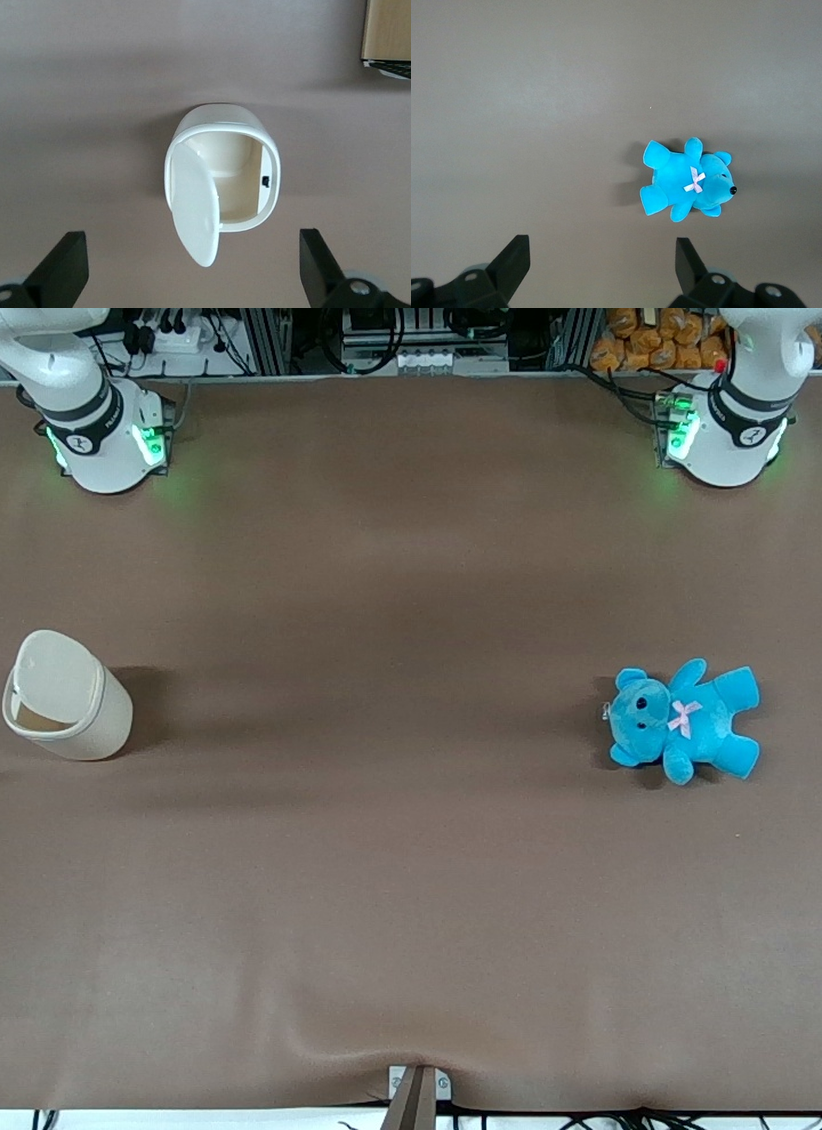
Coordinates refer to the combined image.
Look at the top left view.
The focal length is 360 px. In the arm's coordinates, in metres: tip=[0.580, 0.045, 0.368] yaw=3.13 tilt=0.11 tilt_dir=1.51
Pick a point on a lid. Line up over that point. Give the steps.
Lid: at (195, 209)
Where the gripper would land: (214, 79)
Offset right in the picture ≈ -0.020 m
Offset up in the picture ≈ -0.114 m
Picture right, in the arm's axes = (cos(yaw), sin(yaw)) = (cos(3.13), sin(3.13)) = (-1.000, 0.012)
Picture up, in the arm's axes = (-sin(yaw), cos(yaw)) = (-0.012, -1.000)
Move = offset right × picture right + offset up × picture up = -0.020 × (-1.000, 0.012) + (-0.114) × (-0.012, -1.000) = (0.021, 0.114) m
New position = tip + move = (0.580, 0.045) + (0.021, 0.114) = (0.601, 0.159) m
Length of the move = √(0.021² + 0.114²) = 0.116 m
Lined up already (within 0.02 m)? 0.116 ≥ 0.02, so no
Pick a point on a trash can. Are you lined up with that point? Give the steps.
Trash can: at (240, 158)
Where the gripper would land: (214, 79)
Offset right in the picture ≈ 0.035 m
Offset up in the picture ≈ -0.119 m
Picture right, in the arm's axes = (cos(yaw), sin(yaw)) = (cos(3.13), sin(3.13)) = (-1.000, 0.012)
Picture up, in the arm's axes = (-sin(yaw), cos(yaw)) = (-0.012, -1.000)
Move = offset right × picture right + offset up × picture up = 0.035 × (-1.000, 0.012) + (-0.119) × (-0.012, -1.000) = (-0.034, 0.119) m
New position = tip + move = (0.580, 0.045) + (-0.034, 0.119) = (0.546, 0.164) m
Length of the move = √((-0.034)² + 0.119²) = 0.124 m
Lined up (within 0.02 m)? 0.124 ≥ 0.02, so no
